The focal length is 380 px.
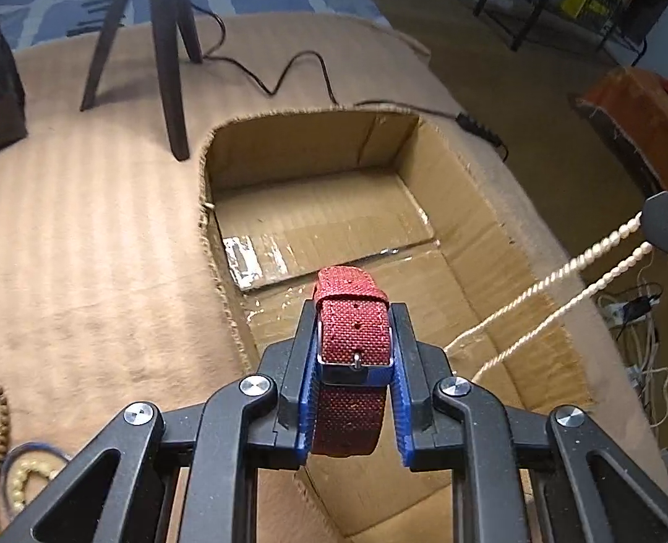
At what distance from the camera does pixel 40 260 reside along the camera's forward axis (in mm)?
207

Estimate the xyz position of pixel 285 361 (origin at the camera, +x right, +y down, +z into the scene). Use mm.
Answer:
(-12, 23, 95)

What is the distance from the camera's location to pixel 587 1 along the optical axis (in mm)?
1243

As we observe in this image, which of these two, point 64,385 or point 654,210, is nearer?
point 654,210

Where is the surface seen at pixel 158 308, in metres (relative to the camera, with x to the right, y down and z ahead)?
(-0.109, 0.026, 0.220)

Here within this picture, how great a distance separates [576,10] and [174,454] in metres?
2.205

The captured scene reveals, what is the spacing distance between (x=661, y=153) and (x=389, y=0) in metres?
1.287

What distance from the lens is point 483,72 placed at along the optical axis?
45.60 inches

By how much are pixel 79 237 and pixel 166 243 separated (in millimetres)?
67

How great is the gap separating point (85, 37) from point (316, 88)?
0.287 m

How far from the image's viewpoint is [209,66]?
33.4 centimetres

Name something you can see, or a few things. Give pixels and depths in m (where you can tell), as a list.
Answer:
- tripod [160, 31]: 0.210 m
- cream bead necklace [594, 250]
- red woven watch strap [354, 331]: 0.100 m
- open cardboard box [487, 222]: 0.246 m

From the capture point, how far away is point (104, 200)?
0.241 metres

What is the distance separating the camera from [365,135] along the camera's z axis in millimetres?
274

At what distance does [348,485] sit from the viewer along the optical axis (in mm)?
194

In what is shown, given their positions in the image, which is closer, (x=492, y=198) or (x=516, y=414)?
(x=516, y=414)

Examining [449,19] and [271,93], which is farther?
[449,19]

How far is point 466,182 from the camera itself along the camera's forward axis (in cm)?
25.3
